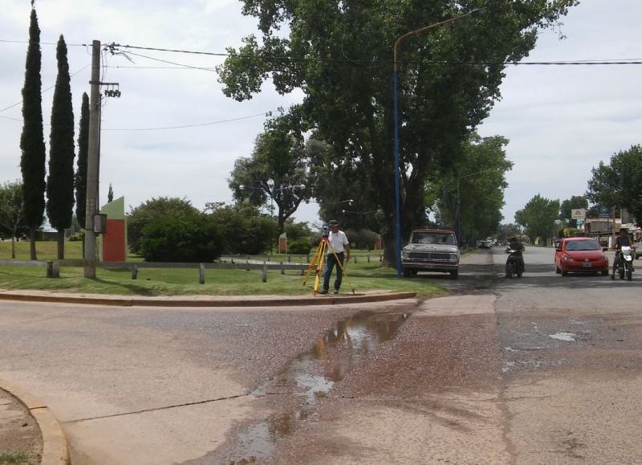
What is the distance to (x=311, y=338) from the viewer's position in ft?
30.8

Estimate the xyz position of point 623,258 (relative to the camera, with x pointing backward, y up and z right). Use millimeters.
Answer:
(-21234, -838, 9885)

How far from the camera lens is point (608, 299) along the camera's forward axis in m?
14.3

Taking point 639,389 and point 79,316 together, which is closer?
point 639,389

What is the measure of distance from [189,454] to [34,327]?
6582mm

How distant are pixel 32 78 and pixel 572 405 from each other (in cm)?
3503

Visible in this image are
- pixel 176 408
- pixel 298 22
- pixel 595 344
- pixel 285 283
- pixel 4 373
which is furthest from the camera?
pixel 298 22

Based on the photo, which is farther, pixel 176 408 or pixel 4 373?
pixel 4 373

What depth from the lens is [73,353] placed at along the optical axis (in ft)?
26.6

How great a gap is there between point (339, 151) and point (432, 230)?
24.4 feet

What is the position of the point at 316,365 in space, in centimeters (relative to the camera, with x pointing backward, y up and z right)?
(-752, -153, -5)

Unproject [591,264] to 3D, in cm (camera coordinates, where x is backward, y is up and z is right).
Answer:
(-2477, -122, 1031)

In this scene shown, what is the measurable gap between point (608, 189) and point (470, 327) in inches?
2667

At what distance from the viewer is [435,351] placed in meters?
8.23

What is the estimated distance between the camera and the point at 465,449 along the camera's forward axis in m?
4.59

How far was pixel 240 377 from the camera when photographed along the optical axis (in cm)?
692

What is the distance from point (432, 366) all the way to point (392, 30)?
22.1 m

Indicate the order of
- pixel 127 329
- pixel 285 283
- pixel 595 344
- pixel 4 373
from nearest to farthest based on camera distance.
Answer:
pixel 4 373, pixel 595 344, pixel 127 329, pixel 285 283

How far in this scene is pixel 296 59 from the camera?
28734 mm

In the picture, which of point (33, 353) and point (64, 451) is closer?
point (64, 451)

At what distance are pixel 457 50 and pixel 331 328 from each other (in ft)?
64.9

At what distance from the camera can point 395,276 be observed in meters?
24.9

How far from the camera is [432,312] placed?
42.2ft
